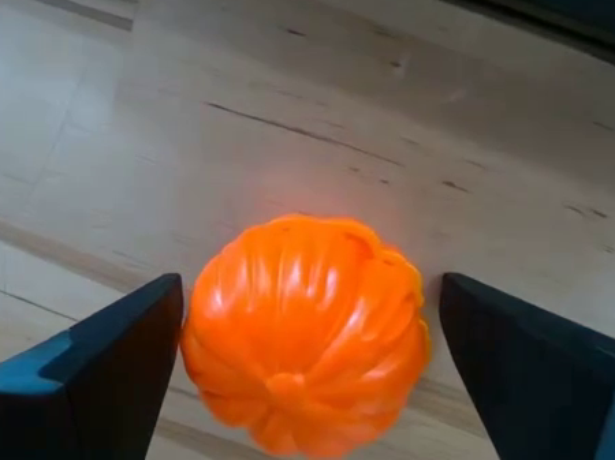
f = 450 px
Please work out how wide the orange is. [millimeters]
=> About 50 mm.
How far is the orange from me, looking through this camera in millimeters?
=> Depth: 86 mm.
